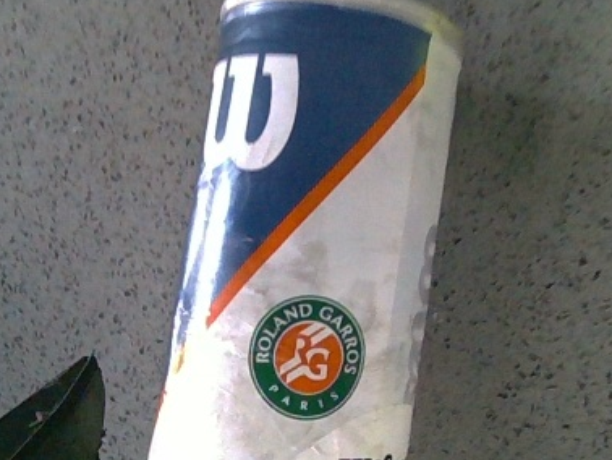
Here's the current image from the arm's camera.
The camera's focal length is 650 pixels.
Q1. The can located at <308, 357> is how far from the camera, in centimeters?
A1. 15.8 cm

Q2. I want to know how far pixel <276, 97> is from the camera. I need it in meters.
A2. 0.162 m

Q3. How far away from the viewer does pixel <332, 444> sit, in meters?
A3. 0.159 m

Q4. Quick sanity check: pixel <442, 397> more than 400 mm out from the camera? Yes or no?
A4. No

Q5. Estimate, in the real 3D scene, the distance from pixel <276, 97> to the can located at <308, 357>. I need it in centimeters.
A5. 6.5 cm

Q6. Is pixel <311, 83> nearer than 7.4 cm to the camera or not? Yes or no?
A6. No

